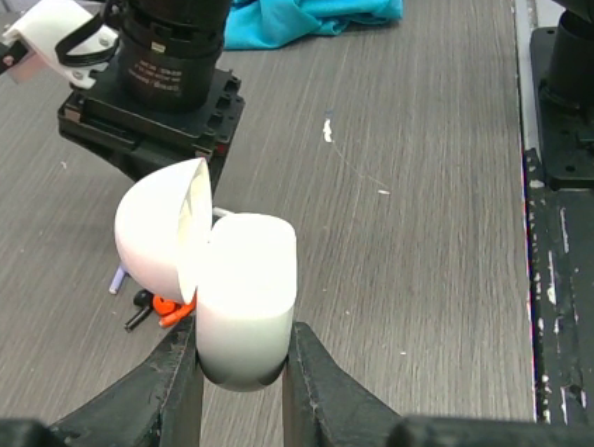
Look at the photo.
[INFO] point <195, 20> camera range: 27.8 cm
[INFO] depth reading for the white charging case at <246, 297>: 10.5 cm
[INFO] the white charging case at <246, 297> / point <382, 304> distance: 25.7 cm
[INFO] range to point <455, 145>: 44.7 cm
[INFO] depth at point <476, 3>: 59.2 cm
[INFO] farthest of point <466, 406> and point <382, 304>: Point <382, 304>
